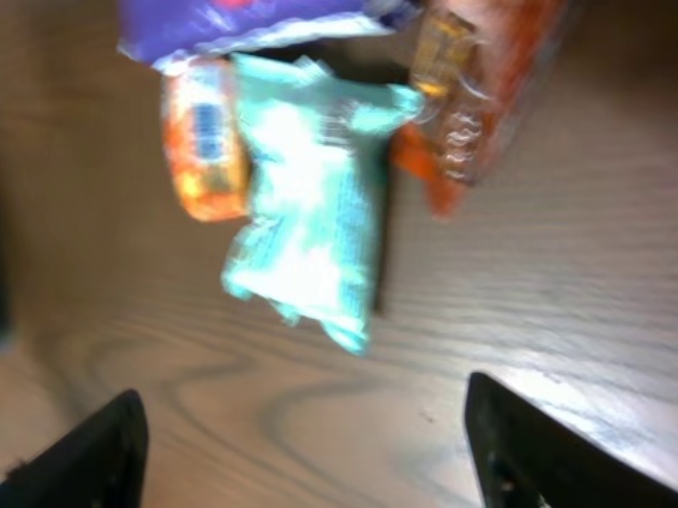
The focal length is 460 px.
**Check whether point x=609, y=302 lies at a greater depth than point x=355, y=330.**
No.

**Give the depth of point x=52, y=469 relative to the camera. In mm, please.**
61 millimeters.

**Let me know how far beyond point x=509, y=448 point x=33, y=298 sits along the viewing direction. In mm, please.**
350 millimeters.

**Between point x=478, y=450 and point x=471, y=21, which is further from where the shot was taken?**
Point x=471, y=21.

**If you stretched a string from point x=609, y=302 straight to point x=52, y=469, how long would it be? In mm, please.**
179 millimeters.

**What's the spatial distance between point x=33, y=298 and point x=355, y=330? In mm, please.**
382 millimeters.

